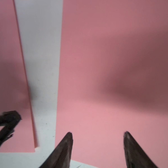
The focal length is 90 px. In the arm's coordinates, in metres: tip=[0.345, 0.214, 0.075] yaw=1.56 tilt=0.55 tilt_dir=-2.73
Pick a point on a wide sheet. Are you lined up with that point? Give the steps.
Wide sheet: pixel (129, 65)
Going straight down, the gripper lands at: (106, 118)
Error right in the image ≈ 0.036 m
Error up in the image ≈ 0.077 m
Image right, in the arm's axes = (cos(yaw), sin(yaw)) = (cos(1.56), sin(1.56)) = (0.011, 1.000)
Image up, in the arm's axes = (-sin(yaw), cos(yaw)) = (-1.000, 0.011)
Move = error right * image right + error up * image up = 0.036 * (0.011, 1.000) + 0.077 * (-1.000, 0.011) = (-0.077, 0.037) m
New position = tip + move = (0.345, 0.214) + (-0.077, 0.037) = (0.268, 0.251) m
Length of the move = sqrt((-0.077)^2 + 0.037^2) = 0.085 m
Lined up (within 0.02 m)? 0.085 >= 0.02, so no
